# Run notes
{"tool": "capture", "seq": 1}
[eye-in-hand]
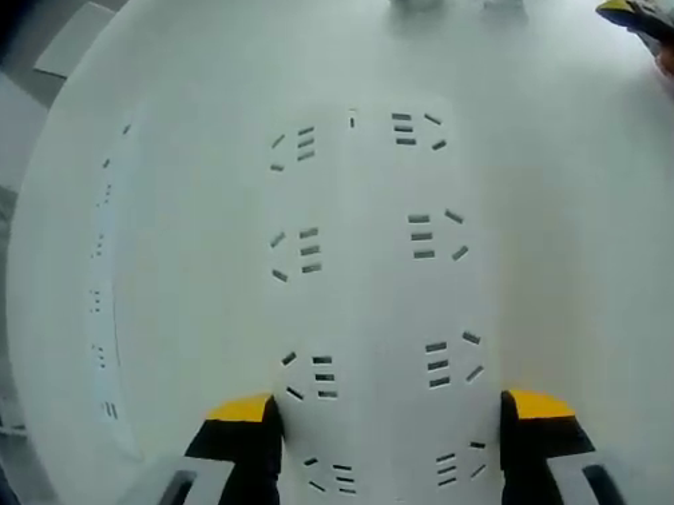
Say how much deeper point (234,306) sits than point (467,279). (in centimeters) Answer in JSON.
{"estimate_cm": 4.5}
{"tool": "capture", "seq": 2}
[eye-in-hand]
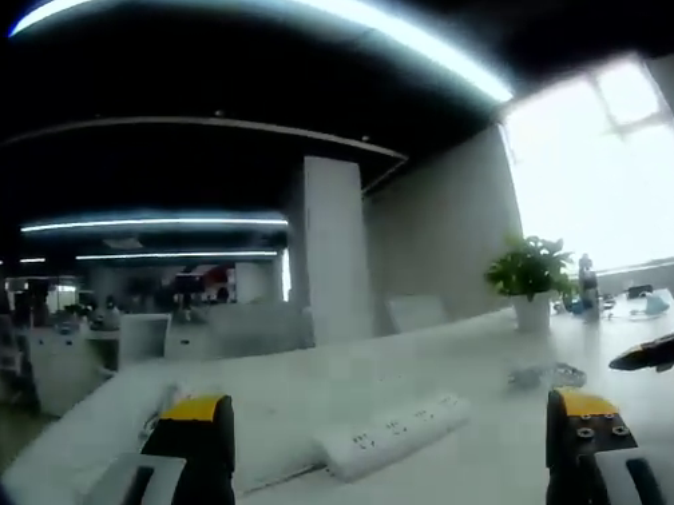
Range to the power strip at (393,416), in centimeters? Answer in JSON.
{"estimate_cm": 30.5}
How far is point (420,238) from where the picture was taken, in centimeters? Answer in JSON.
{"estimate_cm": 345.9}
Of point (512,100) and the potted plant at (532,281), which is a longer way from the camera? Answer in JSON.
{"estimate": "point (512,100)"}
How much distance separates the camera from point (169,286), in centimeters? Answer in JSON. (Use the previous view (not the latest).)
{"estimate_cm": 14.6}
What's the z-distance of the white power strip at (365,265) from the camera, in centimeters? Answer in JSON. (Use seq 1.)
{"estimate_cm": 9.0}
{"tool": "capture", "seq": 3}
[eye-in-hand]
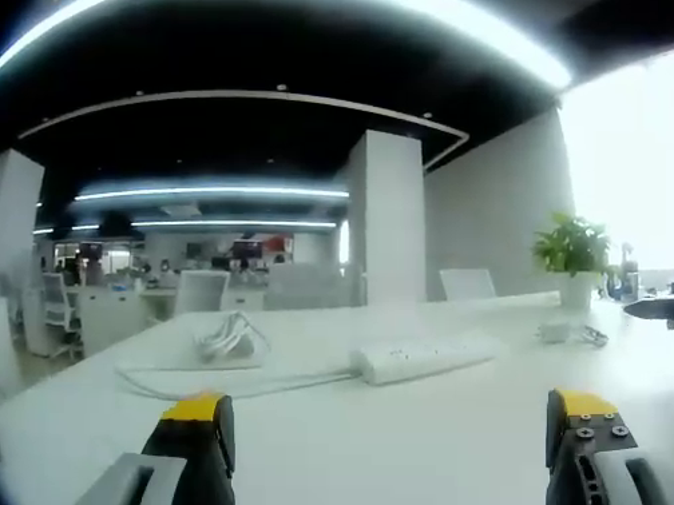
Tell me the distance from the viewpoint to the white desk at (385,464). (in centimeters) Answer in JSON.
{"estimate_cm": 14.5}
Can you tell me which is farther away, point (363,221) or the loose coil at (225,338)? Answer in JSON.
{"estimate": "point (363,221)"}
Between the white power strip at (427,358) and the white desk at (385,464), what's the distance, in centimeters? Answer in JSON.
{"estimate_cm": 19.3}
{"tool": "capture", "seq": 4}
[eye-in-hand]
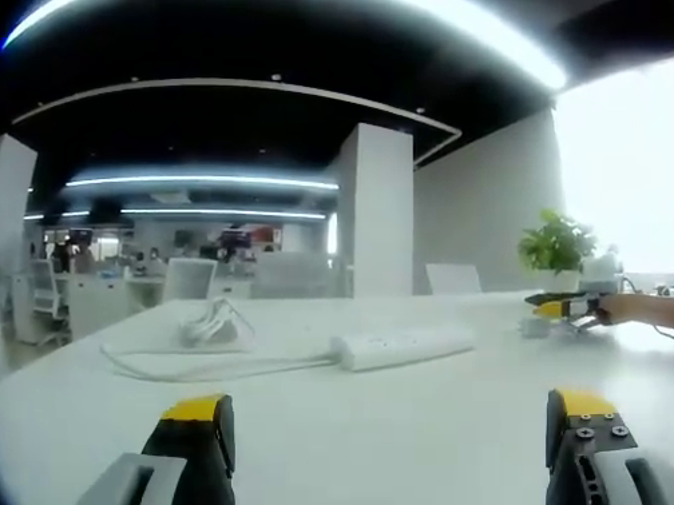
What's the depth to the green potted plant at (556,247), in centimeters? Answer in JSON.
{"estimate_cm": 78.5}
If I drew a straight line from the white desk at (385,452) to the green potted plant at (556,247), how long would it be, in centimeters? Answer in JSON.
{"estimate_cm": 99.6}
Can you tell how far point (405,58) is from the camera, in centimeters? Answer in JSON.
{"estimate_cm": 205.6}
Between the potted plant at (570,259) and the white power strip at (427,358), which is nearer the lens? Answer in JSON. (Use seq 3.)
{"estimate": "white power strip"}
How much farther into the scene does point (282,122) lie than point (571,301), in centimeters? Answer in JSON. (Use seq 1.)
{"estimate_cm": 4.7}
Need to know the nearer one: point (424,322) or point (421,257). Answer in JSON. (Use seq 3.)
{"estimate": "point (424,322)"}
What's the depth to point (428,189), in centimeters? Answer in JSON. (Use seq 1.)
{"estimate_cm": 9.5}
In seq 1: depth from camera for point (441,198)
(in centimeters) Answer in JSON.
{"estimate_cm": 9.5}
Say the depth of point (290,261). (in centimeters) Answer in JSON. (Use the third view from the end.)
{"estimate_cm": 347.7}
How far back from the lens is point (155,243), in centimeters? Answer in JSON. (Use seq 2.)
{"estimate_cm": 435.8}
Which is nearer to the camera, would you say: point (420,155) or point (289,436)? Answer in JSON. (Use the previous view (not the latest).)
{"estimate": "point (289,436)"}
